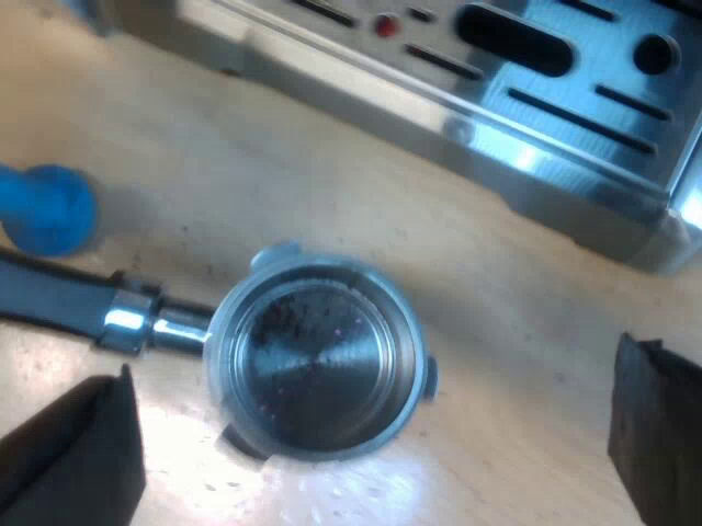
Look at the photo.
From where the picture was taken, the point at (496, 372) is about 33 cm away.
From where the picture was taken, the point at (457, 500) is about 32 cm away.
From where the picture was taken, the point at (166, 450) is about 34 cm away.
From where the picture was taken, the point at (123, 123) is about 37 cm away.
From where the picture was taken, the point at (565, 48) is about 29 cm away.
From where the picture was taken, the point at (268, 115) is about 36 cm away.
